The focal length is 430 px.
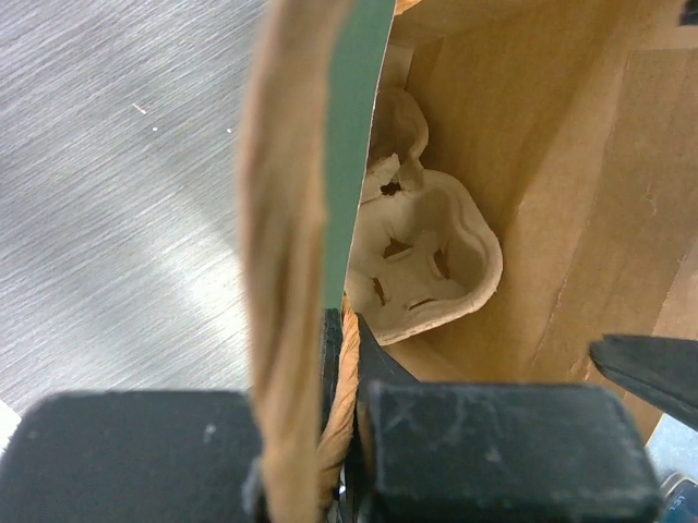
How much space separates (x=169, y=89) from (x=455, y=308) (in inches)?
10.57

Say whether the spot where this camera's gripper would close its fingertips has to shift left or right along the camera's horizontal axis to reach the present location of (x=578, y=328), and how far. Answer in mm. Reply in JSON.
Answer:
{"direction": "right", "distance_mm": 104}

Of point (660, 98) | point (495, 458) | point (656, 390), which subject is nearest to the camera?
point (495, 458)

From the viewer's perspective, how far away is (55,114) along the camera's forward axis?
1.026 ft

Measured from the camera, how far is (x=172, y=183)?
34.5 cm

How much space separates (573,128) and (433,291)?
10.5cm

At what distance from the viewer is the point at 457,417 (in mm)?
32

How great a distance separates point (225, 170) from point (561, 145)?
25.4 cm

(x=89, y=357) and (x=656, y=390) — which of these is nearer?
(x=656, y=390)

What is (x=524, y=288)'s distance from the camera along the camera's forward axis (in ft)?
0.693

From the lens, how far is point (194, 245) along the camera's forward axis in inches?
14.28

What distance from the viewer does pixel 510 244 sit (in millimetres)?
220

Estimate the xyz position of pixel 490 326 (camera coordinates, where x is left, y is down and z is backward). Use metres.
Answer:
(-0.075, 0.034, -0.229)

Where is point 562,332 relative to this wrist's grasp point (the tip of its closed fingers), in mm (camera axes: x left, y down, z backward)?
(-100, 13, -44)

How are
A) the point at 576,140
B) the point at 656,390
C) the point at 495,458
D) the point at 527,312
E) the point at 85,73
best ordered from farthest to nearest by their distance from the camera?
the point at 85,73, the point at 527,312, the point at 576,140, the point at 656,390, the point at 495,458

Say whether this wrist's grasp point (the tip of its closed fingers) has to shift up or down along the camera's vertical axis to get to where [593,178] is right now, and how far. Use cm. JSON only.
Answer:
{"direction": "up", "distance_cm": 5.5}

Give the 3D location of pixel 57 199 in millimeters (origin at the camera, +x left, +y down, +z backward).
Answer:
(228, -50, -329)

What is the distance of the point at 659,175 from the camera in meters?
0.162

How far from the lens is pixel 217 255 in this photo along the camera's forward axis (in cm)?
37.0

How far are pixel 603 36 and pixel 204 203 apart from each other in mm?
292

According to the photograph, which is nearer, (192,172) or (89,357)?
(192,172)

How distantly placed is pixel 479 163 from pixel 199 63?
227 mm

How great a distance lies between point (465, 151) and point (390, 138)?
6.1 centimetres

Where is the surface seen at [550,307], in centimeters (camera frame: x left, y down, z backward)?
(-9.3, 2.1, -19.9)

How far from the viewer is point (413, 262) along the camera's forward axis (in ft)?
0.864

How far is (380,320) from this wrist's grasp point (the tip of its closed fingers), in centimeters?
8.7
